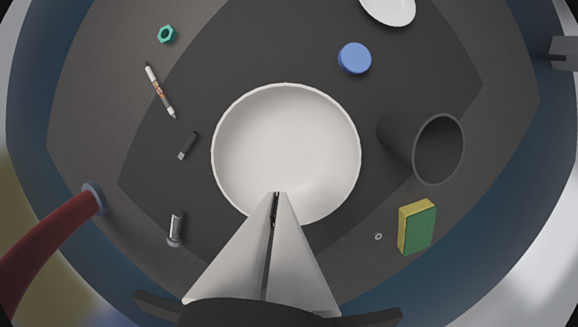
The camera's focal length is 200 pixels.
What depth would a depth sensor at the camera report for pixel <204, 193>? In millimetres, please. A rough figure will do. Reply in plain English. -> It's about 299 mm away.
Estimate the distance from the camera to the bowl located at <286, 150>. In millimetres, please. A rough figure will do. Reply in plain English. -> The depth is 271 mm.
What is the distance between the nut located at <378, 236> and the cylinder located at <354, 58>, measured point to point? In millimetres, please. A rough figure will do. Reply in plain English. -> My estimate is 296 mm.
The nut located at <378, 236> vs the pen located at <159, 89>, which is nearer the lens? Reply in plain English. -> Pretty sure it's the pen.
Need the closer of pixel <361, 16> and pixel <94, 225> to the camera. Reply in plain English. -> The closer one is pixel <361, 16>.
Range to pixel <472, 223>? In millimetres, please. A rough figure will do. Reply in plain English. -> Around 1142 mm.
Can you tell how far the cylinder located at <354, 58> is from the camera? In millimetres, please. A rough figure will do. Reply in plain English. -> That's 214 mm.
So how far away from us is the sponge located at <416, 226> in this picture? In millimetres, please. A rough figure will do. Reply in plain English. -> Estimated at 279 mm.
